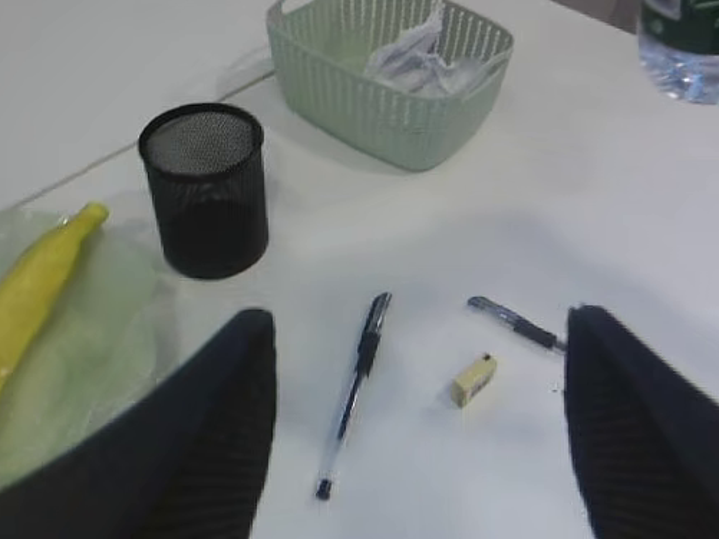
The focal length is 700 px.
Reading the photo left to right like a line of English text, do you come to the yellow banana @ (5,323) after or before the photo's centre? -> before
If the next step is grabbing the yellow banana @ (5,323), which way, right or left in the camera image, should the gripper head? -> left
